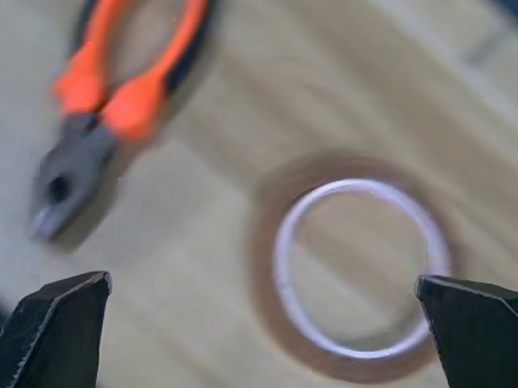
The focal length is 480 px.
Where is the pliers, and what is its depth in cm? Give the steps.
Pixel: (106, 119)
Endpoints: (61, 75), (161, 112)
Size in the image = √((161 − 61)² + (112 − 75)²) = 107 px
Real size ≈ 4.3 cm
Depth = focal length × real size / size in the image = 480 × 4.3 / 107 = 19.3 cm
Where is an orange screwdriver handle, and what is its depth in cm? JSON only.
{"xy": [130, 114], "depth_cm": 19.6}
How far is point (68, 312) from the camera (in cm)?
7.8
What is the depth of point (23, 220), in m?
0.186
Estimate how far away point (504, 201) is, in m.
0.236
